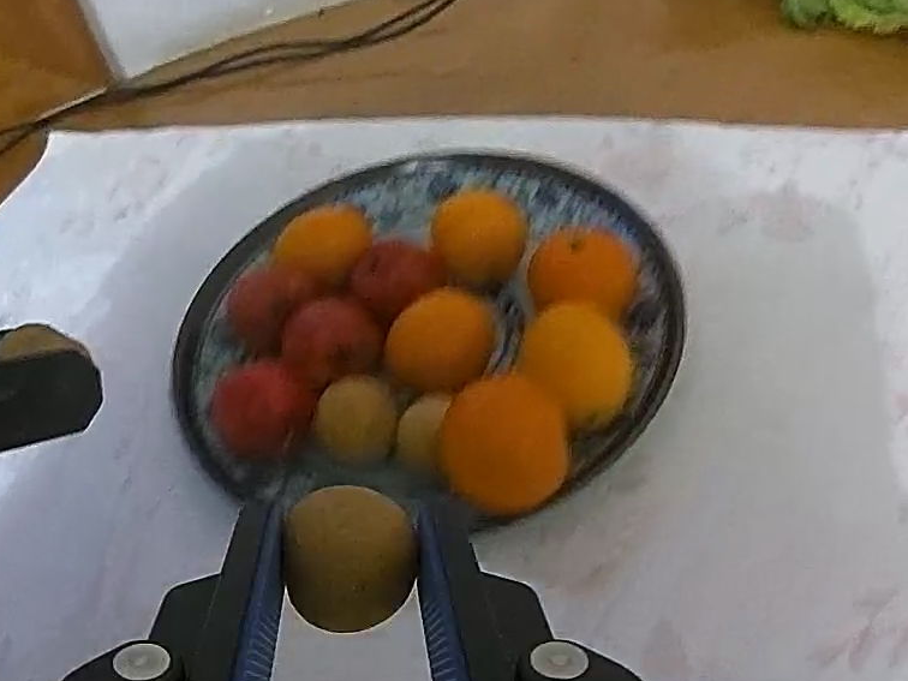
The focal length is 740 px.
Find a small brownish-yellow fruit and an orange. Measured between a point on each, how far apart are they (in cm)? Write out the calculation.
Small brownish-yellow fruit: at (350, 541), depth ~ 11.2 cm
Orange: at (503, 432), depth ~ 17.8 cm
Gap in the image plane ~ 3.8 cm
Depth gap = 17.8 - 11.2 = 6.6 cm
Distance = sqrt(gap in the image plane**2 + depth gap**2) = sqrt(3.8**2 + 6.6**2) = 7.6 cm
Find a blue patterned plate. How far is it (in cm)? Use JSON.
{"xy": [402, 193], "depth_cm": 30.4}
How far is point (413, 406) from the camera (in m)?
0.213
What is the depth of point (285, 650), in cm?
19.6
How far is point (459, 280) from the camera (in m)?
0.255
